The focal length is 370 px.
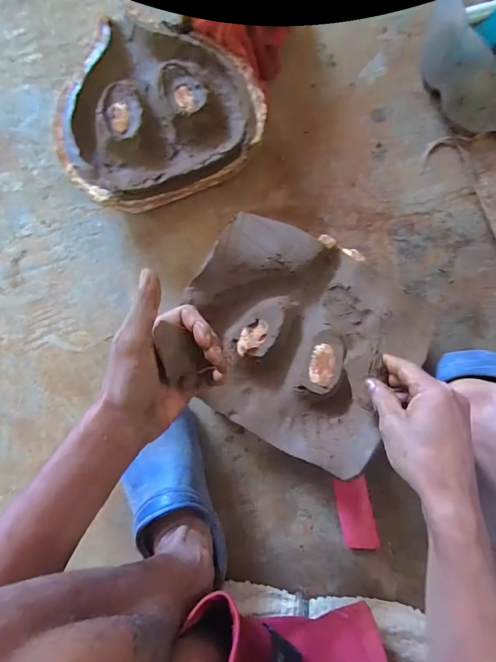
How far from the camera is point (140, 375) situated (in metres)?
0.299

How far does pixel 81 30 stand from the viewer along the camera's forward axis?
0.566 m

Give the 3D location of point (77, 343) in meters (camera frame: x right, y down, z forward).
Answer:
(-0.249, 0.018, 0.533)

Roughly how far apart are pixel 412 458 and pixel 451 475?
0.030 metres

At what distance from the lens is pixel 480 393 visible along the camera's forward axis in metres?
0.432

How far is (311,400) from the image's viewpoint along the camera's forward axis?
1.528 feet

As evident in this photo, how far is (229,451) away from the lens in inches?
20.35

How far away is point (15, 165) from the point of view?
546 mm

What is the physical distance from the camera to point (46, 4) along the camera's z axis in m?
0.562

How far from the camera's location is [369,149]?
1.801 ft

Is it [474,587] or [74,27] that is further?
[74,27]

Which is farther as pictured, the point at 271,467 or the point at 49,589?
the point at 271,467

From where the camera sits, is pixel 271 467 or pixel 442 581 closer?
pixel 442 581

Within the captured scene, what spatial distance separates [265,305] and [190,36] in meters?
0.382

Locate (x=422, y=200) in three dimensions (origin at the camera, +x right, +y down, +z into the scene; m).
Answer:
(0.259, -0.194, 0.543)

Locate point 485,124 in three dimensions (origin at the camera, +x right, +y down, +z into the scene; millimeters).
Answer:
(321, -278, 493)

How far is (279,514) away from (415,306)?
0.338 m

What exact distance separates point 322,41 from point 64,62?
1.294 feet

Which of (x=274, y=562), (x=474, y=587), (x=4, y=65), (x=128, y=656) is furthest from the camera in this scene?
(x=4, y=65)

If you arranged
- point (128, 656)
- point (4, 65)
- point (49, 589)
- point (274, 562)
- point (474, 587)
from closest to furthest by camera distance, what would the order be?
point (128, 656), point (49, 589), point (474, 587), point (274, 562), point (4, 65)

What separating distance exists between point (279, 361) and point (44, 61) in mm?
583

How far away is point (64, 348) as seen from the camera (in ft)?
1.742

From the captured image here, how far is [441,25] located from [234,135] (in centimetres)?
29.3
